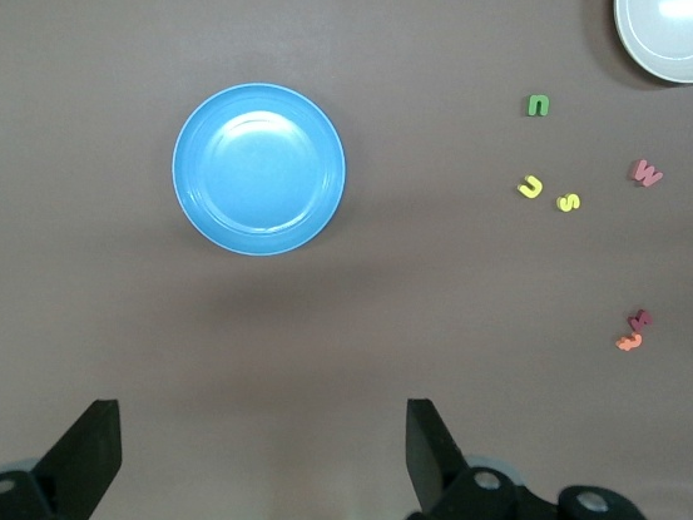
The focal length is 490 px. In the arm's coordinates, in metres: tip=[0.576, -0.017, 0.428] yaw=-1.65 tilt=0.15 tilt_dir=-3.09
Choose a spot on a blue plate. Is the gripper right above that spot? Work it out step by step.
Blue plate: at (260, 157)
Going straight down, the gripper lands at: (279, 192)
Gap right in the image ≈ -0.022 m
Gap up in the image ≈ 0.043 m
Image right, in the arm's axes = (cos(yaw), sin(yaw)) = (cos(-1.65), sin(-1.65)) = (-0.079, -0.997)
Image up, in the arm's axes = (-sin(yaw), cos(yaw)) = (0.997, -0.079)
Move = gap right × image right + gap up × image up = -0.022 × (-0.079, -0.997) + 0.043 × (0.997, -0.079) = (0.045, 0.019) m
Target = tip + move = (0.576, -0.017) + (0.045, 0.019) = (0.621, 0.002) m
Distance to move = √(0.045² + 0.019²) = 0.049 m
Lined up (within 0.02 m)? 0.049 ≥ 0.02, so no
